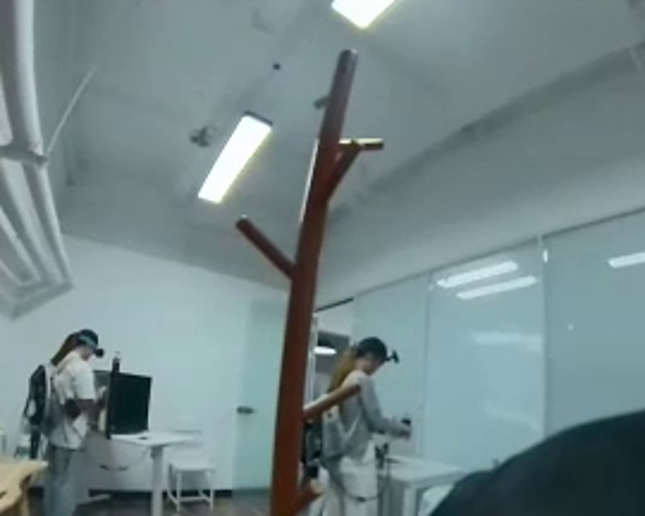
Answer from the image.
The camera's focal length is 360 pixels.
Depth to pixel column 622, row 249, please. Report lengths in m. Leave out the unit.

1.866

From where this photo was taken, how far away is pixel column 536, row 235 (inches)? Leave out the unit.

97.4

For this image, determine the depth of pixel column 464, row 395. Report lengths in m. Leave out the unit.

2.488

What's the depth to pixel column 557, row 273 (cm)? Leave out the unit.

221.0

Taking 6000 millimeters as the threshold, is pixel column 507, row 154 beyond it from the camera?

nope

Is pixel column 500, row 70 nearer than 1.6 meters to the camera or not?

nope

